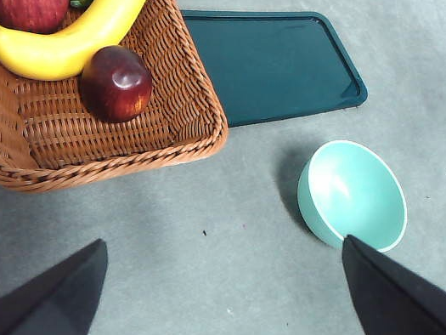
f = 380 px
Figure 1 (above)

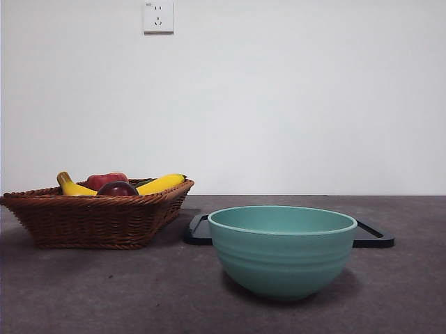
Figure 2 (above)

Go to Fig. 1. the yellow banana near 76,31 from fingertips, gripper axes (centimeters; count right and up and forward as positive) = [-13.6, 5.3, 26.1]
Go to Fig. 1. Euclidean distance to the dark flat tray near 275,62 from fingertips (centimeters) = 42.1
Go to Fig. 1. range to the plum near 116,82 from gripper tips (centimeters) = 24.0
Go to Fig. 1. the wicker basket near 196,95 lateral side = left
